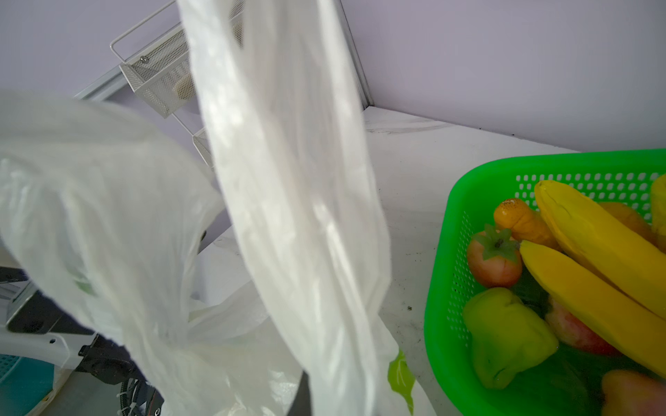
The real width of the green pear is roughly 7.3 centimetres.
